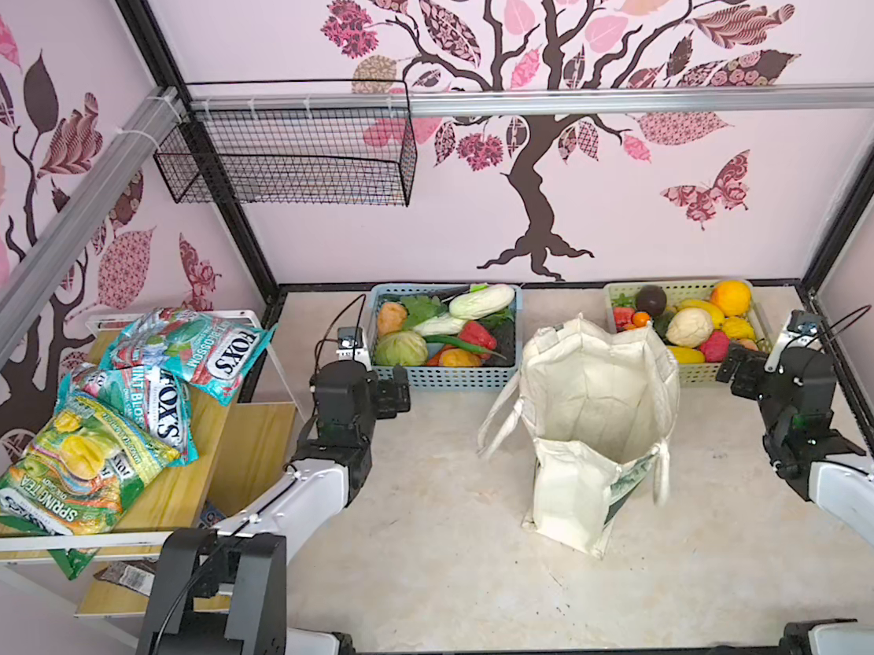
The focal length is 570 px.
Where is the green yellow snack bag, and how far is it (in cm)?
(90, 456), 55.0 cm
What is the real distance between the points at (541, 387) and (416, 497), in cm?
27.9
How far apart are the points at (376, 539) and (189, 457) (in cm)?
38.4
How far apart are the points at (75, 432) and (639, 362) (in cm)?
69.8
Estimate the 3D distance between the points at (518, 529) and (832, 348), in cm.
77.1
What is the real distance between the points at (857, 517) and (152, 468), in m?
0.701
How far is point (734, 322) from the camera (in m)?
1.095
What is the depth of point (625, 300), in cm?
114.1
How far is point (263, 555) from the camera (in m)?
0.447
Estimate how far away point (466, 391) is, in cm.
105.2
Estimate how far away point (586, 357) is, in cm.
94.1
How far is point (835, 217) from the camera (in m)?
1.152
